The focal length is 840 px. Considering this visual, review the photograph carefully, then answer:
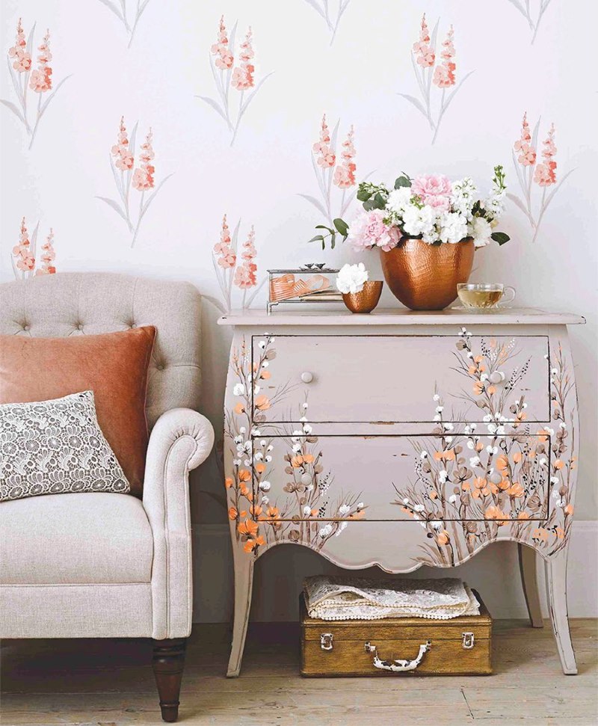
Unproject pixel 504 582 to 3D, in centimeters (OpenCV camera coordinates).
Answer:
(63, 67, 256)

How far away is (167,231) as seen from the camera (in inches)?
99.0

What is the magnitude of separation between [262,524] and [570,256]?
1.25 m

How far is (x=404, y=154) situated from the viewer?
250 cm

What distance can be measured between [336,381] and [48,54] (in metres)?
1.31

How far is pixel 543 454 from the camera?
2121mm

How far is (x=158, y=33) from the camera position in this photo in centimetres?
247

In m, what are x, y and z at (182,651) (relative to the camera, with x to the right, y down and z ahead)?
(-0.26, 0.64, 1.88)

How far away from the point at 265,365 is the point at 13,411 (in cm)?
61

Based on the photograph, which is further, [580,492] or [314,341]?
[580,492]

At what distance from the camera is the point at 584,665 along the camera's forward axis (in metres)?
2.21

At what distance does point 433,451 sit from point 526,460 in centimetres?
24

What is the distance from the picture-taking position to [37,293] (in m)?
2.39

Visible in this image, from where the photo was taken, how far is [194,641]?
7.86ft

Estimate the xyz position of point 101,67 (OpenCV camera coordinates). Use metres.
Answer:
(-0.58, -0.87, 2.48)

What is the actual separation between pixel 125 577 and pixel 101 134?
1.34 m

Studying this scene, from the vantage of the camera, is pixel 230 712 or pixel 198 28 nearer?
pixel 230 712

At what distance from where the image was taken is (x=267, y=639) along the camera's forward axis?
240 cm

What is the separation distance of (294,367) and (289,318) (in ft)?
0.40

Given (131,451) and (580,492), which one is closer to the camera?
(131,451)

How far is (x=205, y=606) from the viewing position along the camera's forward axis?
8.36 feet
